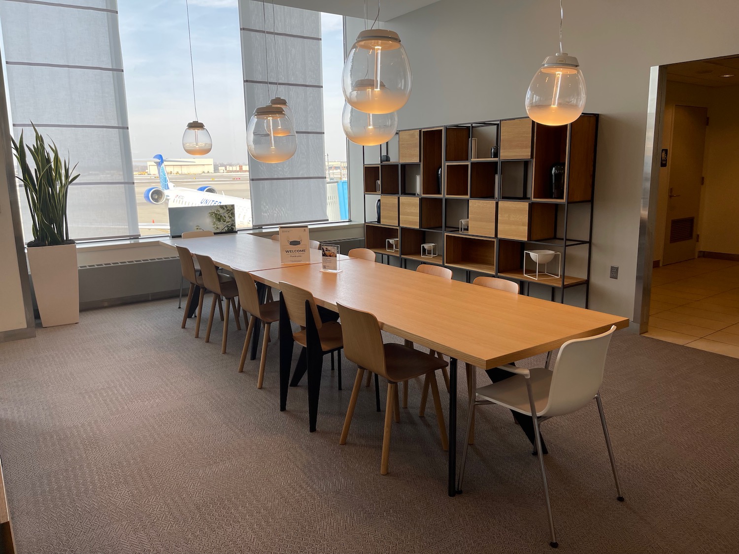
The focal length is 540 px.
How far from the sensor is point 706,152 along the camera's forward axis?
7895 mm

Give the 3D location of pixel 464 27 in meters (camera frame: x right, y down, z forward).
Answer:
(1.04, -2.73, 5.94)

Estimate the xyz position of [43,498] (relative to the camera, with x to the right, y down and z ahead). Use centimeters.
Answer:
(-148, 101, 247)

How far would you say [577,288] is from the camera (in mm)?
5191

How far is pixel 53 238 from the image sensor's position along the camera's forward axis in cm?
507

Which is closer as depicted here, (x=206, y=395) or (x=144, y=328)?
(x=206, y=395)

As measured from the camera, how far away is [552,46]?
5.07 metres

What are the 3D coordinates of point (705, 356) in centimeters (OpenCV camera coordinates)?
(256, 60, 414)

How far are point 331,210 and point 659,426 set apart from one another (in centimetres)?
565

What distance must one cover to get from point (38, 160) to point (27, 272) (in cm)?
101

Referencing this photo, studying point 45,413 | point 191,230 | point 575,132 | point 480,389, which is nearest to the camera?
point 480,389

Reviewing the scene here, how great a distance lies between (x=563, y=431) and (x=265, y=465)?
5.31ft

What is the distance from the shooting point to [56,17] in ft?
18.5

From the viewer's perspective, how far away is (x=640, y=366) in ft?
13.0

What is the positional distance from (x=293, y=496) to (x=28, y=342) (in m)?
3.56

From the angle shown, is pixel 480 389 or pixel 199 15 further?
pixel 199 15

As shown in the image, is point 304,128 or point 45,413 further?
point 304,128

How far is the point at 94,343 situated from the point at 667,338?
4.89 meters

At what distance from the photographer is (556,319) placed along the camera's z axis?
2.56 m

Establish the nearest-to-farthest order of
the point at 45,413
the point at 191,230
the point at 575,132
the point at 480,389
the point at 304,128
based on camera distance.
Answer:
the point at 480,389 → the point at 45,413 → the point at 575,132 → the point at 191,230 → the point at 304,128

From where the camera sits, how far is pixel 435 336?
7.55 feet

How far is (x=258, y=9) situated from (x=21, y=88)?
282 centimetres

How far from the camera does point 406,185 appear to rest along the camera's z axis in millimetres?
6930
